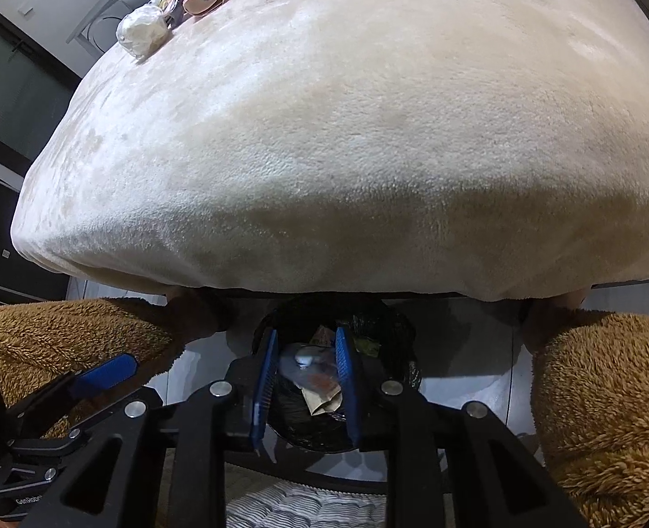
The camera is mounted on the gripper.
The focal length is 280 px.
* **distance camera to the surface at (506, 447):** 4.9 centimeters
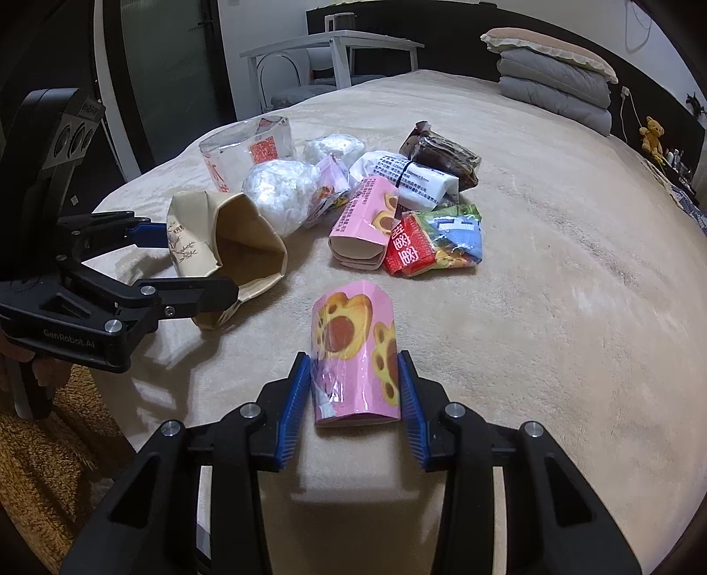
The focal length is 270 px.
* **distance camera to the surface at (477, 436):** 6.2 centimeters
